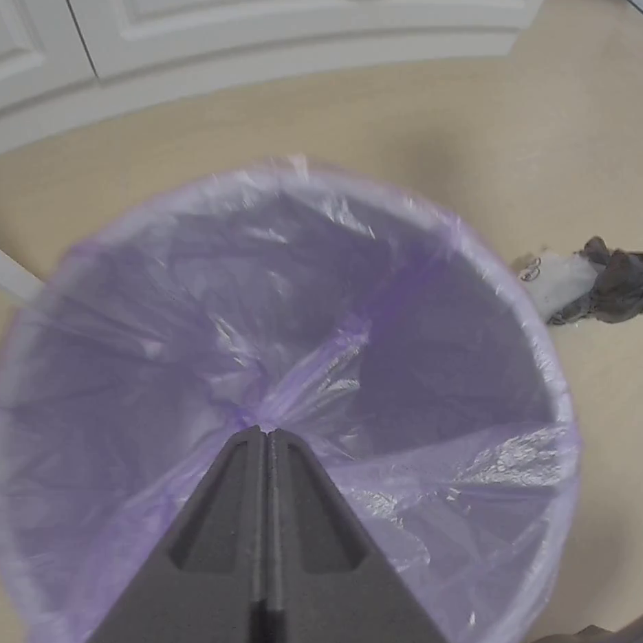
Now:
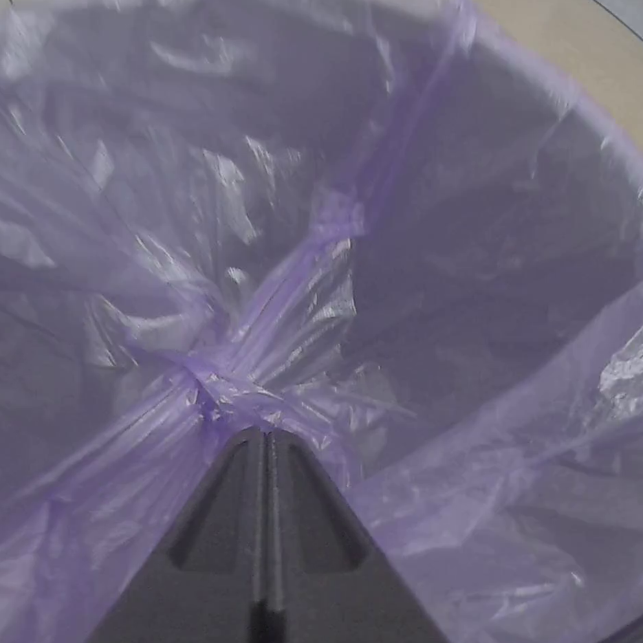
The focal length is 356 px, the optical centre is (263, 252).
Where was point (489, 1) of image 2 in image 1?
[543, 32]
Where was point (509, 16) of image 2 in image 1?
[561, 46]
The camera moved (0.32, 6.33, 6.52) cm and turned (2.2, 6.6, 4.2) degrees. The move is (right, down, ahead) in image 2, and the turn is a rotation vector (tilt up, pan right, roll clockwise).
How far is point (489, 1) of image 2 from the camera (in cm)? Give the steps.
In image 1: (543, 32)
Lens distortion: too large to triangulate
Depth by eye ≈ 74.9 cm
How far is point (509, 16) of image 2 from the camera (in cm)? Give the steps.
In image 1: (561, 46)
Lens distortion: too large to triangulate
Depth by eye ≈ 71.8 cm
